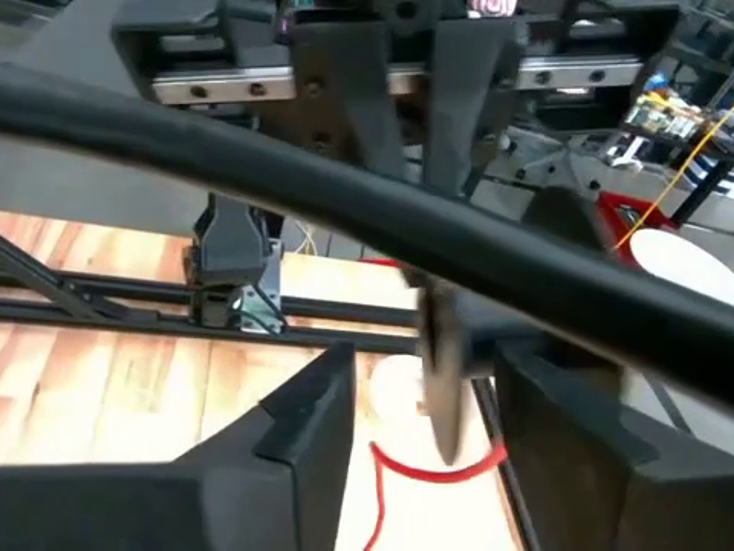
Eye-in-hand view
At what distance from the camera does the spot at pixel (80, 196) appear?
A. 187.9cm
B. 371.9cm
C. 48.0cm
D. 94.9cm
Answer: A.
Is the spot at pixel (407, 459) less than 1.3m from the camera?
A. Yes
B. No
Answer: A.
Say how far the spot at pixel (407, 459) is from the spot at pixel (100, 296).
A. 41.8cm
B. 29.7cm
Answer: A.
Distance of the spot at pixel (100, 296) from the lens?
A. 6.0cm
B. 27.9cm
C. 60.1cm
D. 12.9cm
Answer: C.
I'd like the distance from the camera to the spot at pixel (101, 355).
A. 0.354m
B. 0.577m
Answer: B.
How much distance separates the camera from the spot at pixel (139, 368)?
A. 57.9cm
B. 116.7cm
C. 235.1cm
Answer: A.
